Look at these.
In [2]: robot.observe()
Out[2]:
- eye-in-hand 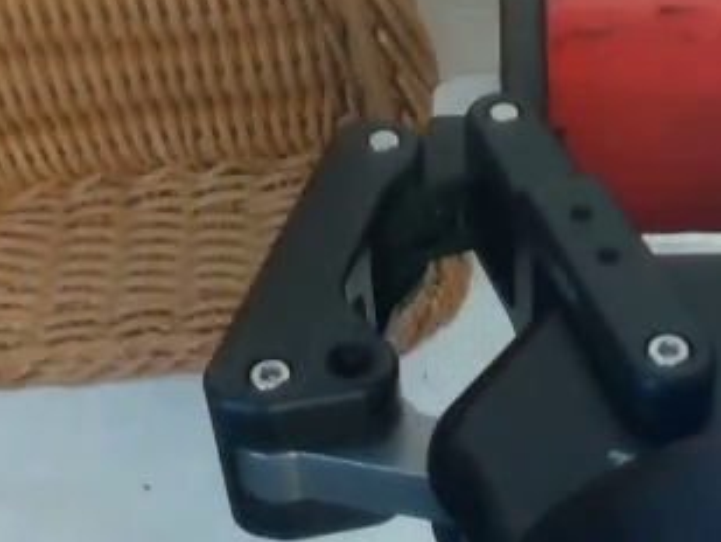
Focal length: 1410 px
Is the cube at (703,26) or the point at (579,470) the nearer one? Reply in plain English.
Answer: The point at (579,470) sits closer.
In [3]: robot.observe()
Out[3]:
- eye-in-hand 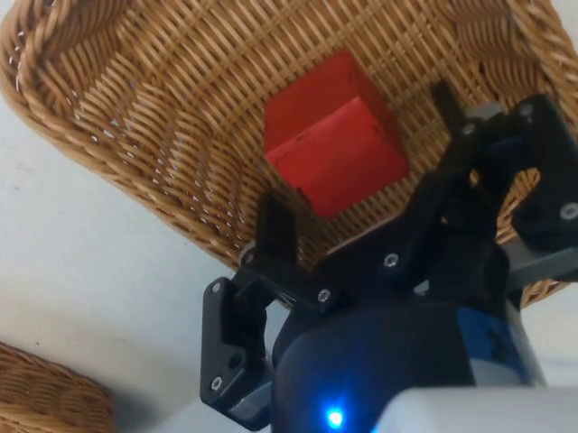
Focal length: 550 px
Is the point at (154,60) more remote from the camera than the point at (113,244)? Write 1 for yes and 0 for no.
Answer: 0
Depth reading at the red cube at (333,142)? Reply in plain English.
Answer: That's 23.1 cm.
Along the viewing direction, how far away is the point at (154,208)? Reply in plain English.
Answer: Close to 25.2 cm.
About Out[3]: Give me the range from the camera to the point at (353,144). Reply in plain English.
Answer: Looks like 23.2 cm.
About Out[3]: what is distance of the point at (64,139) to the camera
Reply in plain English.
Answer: I'd say 22.6 cm.
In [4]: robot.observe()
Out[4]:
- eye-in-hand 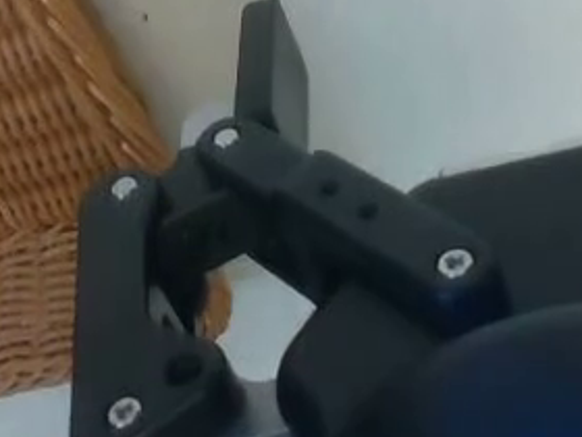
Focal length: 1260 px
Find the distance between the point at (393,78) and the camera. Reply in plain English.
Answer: Depth: 45.8 cm.
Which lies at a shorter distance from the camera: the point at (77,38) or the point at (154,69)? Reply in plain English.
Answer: The point at (77,38) sits closer.
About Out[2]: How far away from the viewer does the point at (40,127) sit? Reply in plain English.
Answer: About 42.3 cm from the camera.
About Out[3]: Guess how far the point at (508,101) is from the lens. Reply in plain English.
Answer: About 27.9 cm.
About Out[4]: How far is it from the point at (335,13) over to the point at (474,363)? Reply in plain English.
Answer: My estimate is 33.1 cm.
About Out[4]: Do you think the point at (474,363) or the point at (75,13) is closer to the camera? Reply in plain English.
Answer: The point at (474,363) is closer to the camera.
